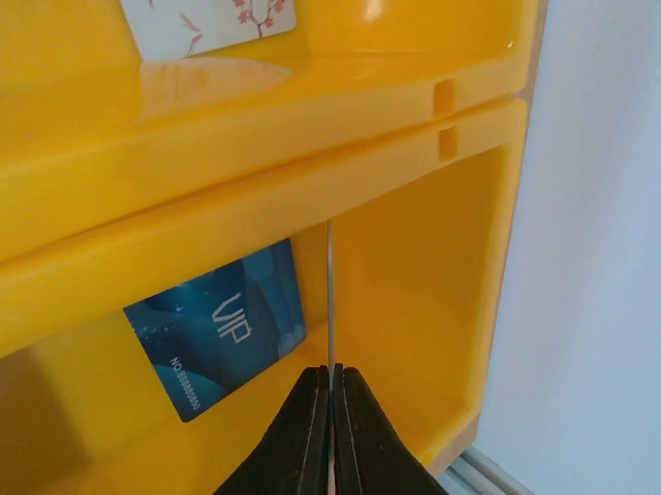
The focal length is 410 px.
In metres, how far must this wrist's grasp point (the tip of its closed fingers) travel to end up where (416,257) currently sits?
0.057

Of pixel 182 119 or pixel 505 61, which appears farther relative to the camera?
pixel 505 61

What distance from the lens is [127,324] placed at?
130 mm

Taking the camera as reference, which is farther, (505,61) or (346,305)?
(346,305)

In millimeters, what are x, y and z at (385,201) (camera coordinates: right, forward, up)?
(19, 135, 14)

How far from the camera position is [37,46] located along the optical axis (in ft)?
0.314

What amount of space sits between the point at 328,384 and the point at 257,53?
0.344 ft

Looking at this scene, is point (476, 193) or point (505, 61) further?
point (476, 193)

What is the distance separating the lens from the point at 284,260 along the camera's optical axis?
0.160 m

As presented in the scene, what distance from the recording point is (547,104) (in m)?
0.257

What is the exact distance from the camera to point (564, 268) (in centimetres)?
28.5

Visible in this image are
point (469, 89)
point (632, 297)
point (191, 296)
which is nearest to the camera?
point (469, 89)

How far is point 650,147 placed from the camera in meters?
0.223

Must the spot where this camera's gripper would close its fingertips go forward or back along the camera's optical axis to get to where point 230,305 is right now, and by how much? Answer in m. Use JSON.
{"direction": "forward", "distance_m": 0.051}

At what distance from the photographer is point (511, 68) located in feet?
0.303

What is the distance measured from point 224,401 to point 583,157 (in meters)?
0.249

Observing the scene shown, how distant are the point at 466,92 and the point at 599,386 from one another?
0.987 feet

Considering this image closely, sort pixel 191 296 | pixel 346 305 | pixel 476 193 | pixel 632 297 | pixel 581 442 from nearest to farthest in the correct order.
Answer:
pixel 476 193, pixel 191 296, pixel 346 305, pixel 632 297, pixel 581 442

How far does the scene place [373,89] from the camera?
69 mm

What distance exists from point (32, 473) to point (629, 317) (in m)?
0.320

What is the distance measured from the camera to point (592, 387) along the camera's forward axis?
0.975ft

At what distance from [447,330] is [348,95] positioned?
10.0cm

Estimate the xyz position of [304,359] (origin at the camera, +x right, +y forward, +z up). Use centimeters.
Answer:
(-1.0, 17.4, -4.9)

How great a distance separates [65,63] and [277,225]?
8.0 centimetres

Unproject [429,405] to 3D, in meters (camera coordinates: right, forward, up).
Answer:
(0.038, 0.149, -0.060)

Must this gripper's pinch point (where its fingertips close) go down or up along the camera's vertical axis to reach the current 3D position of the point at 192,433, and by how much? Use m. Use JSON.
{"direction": "down", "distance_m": 0.035}

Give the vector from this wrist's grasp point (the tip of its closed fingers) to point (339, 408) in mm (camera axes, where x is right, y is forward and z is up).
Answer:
(1, -23, 4)
